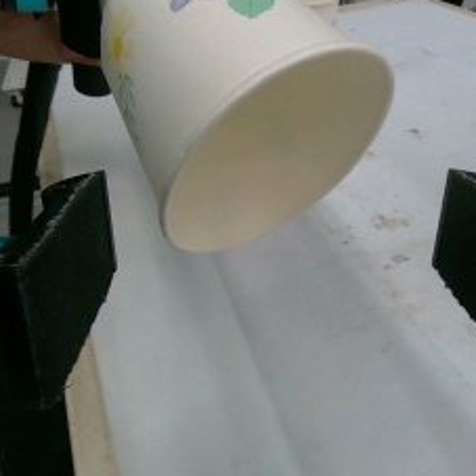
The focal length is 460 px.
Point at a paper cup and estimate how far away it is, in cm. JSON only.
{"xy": [252, 93], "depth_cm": 8.9}
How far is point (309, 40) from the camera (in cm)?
9.0
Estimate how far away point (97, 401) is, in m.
0.193
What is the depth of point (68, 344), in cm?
8.2
